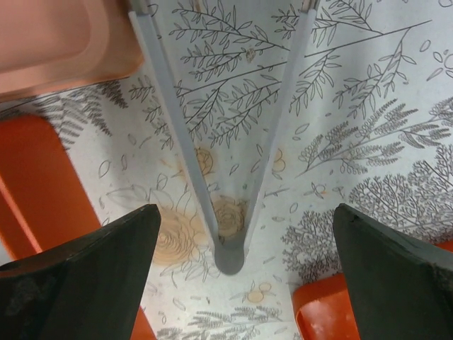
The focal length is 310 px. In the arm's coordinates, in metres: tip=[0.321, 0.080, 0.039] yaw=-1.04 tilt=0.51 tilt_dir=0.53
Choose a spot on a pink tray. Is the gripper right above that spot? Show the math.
Pink tray: at (30, 47)
Going straight down, the gripper lands at: (245, 181)
Error right in the picture ≈ -0.098 m
Error up in the picture ≈ 0.075 m
Picture right, in the arm's axes = (cos(yaw), sin(yaw)) = (cos(-1.04), sin(-1.04)) = (0.506, -0.862)
Picture up, in the arm's axes = (-sin(yaw), cos(yaw)) = (0.862, 0.506)
Move = error right × picture right + error up × picture up = -0.098 × (0.506, -0.862) + 0.075 × (0.862, 0.506) = (0.015, 0.122) m
Target = tip + move = (0.321, 0.080) + (0.015, 0.122) = (0.336, 0.202) m
Distance to move = √(0.015² + 0.122²) = 0.123 m
Lined up (within 0.02 m)? 0.123 ≥ 0.02, so no
